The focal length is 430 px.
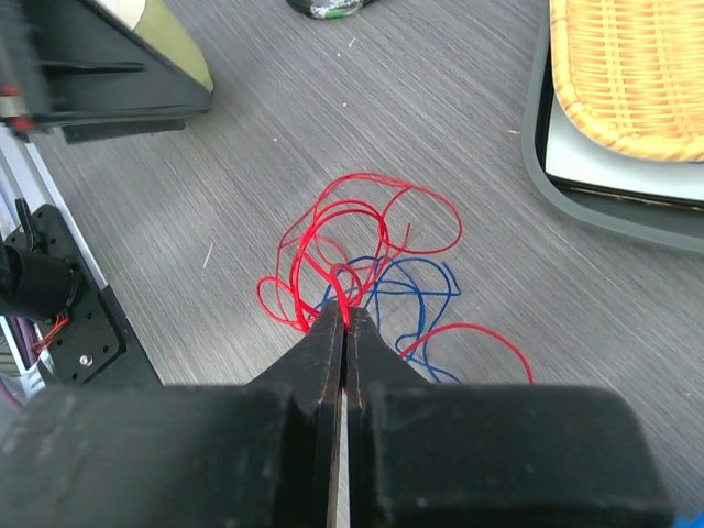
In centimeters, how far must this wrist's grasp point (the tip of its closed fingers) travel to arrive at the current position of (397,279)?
19.7

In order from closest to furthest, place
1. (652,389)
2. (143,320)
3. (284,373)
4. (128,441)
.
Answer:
(128,441), (284,373), (652,389), (143,320)

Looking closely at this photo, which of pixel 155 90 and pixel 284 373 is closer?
pixel 284 373

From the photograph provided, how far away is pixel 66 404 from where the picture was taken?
0.034 metres

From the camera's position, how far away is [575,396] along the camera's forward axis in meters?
0.034

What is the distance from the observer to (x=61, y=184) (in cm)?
46.9

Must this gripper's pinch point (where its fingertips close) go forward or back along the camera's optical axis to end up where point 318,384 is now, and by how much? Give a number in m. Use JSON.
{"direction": "back", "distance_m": 0.071}

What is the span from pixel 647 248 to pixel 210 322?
0.347 metres

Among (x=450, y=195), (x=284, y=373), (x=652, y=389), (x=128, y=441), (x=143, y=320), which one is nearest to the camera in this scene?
(x=128, y=441)

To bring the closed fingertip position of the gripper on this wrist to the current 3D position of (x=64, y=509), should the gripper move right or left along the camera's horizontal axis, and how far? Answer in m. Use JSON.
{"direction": "left", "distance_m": 0.017}

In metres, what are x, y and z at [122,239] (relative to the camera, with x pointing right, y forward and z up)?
(-0.231, 0.428, 0.024)

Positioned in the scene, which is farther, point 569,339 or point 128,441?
point 569,339

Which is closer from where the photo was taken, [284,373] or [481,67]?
[284,373]

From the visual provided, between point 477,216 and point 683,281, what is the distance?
0.471ft

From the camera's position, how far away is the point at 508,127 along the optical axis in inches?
13.62

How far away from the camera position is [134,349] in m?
0.392

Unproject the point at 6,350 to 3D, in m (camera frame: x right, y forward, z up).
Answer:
(-0.354, 0.434, -0.089)

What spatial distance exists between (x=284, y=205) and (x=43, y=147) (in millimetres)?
323

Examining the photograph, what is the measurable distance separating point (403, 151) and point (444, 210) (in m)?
0.065

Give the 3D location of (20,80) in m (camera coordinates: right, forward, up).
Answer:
(-0.139, 0.177, 0.076)

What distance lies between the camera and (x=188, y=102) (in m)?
0.226

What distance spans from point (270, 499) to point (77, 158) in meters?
0.545

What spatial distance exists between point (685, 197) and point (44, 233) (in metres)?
0.567

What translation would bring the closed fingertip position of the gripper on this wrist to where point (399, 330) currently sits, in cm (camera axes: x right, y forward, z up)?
(3.8, 18.3, -3.4)

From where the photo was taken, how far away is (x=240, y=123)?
42.1 centimetres

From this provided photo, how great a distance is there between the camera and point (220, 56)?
0.449 meters

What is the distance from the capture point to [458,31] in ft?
1.243
